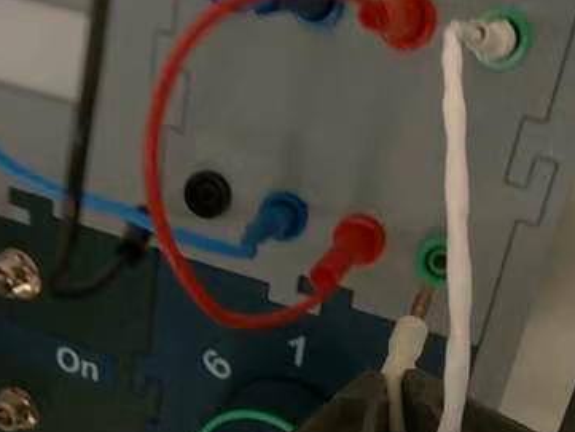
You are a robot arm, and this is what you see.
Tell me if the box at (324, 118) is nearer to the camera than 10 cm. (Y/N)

N

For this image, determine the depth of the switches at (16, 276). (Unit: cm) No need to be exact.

Around 23 cm.

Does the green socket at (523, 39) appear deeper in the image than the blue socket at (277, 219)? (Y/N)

N

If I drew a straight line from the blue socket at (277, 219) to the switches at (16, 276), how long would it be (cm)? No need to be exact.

My estimate is 10 cm.

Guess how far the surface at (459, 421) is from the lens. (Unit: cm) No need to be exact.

Estimated at 9 cm.

